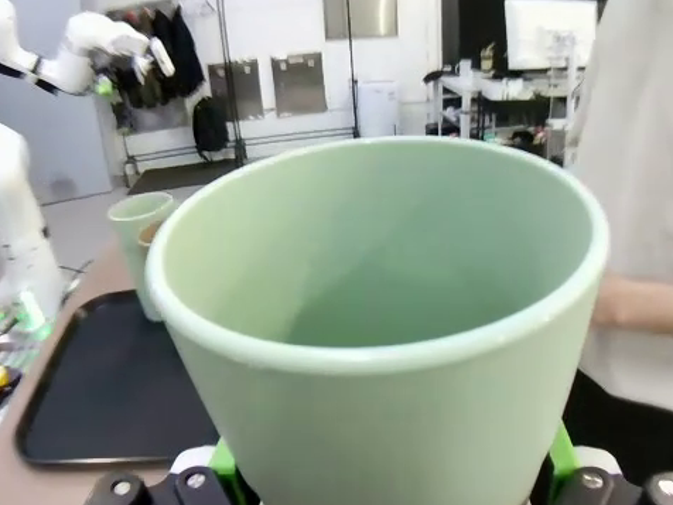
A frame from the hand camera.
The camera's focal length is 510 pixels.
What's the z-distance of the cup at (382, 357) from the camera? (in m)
0.058
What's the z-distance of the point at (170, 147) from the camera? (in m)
4.328
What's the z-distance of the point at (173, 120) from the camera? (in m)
4.219
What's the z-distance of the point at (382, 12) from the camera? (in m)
3.919
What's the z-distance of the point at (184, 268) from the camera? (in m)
0.097
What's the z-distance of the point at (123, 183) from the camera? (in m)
4.199
